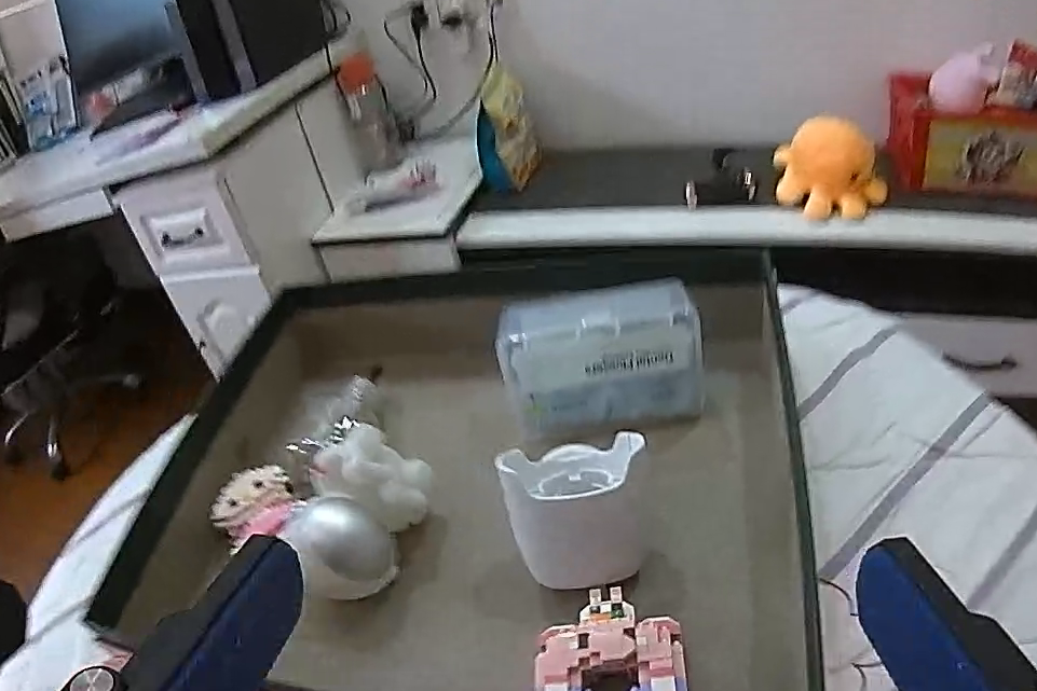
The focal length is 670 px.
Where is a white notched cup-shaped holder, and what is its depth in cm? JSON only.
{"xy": [572, 505], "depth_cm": 23.1}
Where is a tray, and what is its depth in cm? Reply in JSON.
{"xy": [439, 651], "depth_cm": 24.2}
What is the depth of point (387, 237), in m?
1.162
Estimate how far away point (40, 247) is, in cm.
140.2
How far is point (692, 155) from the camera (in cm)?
125.9
